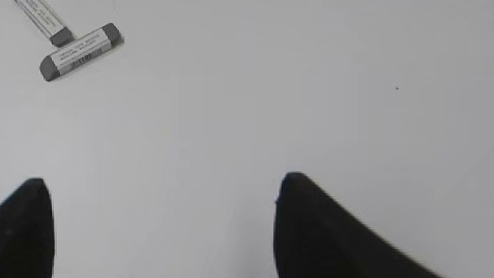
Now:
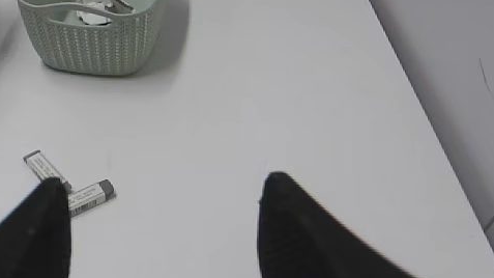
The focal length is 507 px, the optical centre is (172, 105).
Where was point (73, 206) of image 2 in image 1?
[75, 57]
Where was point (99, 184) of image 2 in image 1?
[103, 29]
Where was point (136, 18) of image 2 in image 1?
out of view
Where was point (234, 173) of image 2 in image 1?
[259, 11]
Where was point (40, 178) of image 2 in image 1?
[35, 23]
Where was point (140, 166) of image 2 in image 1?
[149, 4]
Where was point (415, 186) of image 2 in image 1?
[472, 20]
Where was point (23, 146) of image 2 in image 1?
out of view
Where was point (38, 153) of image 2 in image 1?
out of view
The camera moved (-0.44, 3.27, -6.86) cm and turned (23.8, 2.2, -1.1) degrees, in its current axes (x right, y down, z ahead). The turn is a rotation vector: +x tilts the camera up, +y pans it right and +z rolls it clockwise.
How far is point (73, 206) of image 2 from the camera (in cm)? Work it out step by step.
Match in image 1: (75, 57)
Lens distortion: small
With the camera's turn undone = (75, 57) rotated by (-23.8, -2.2, 1.1) degrees = (48, 272)
Disparity in y = 272 - 206 = 66 px
Pixels from centre = 272 - 105 = 167 px
Depth = (focal length × move down - pixels from centre × move ahead) / disparity = (507 × 3.27 - 167 × (-6.86)) / 66 = (1657.89 - (-1145.62)) / 66 = 2803.51 / 66 = 42.5 cm
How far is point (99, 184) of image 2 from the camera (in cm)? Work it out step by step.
Match in image 1: (103, 29)
Lens distortion: small
With the camera's turn undone = (103, 29) rotated by (-23.8, -2.2, 1.1) degrees = (80, 242)
Disparity in y = 242 - 184 = 58 px
Pixels from centre = 242 - 105 = 137 px
Depth = (focal length × move down - pixels from centre × move ahead) / disparity = (507 × 3.27 - 137 × (-6.86)) / 58 = (1657.89 - (-939.82)) / 58 = 2597.71 / 58 = 44.8 cm
